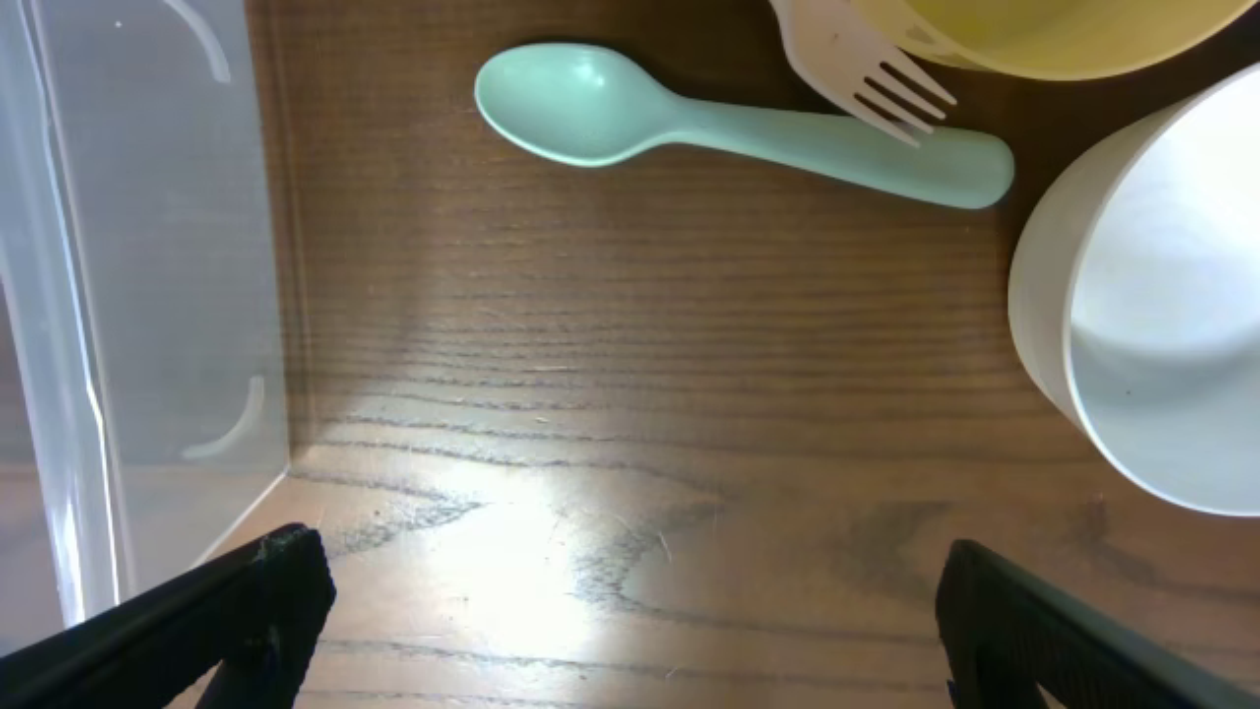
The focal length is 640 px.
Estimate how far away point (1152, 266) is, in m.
0.20
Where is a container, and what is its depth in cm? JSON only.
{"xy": [138, 253], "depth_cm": 19.8}
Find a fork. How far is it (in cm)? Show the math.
Position in the image: (841, 56)
Endpoints: (824, 95), (879, 34)
Size in pixels = sqrt((879 - 824)^2 + (95 - 34)^2) = 82 px
True size ≈ 2.3 cm
Depth = focal length * true size / size in pixels = 640 * 2.3 / 82 = 18.0 cm
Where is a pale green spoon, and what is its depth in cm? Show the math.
Position in the image: (571, 99)
Endpoints: (475, 87), (1013, 177)
Size in pixels = sqrt((1013 - 475)^2 + (177 - 87)^2) = 545 px
True size ≈ 16.1 cm
Depth = focal length * true size / size in pixels = 640 * 16.1 / 545 = 18.9 cm
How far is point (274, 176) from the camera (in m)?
0.20
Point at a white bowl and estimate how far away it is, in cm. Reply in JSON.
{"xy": [1134, 268], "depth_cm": 20.2}
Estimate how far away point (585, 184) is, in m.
0.20
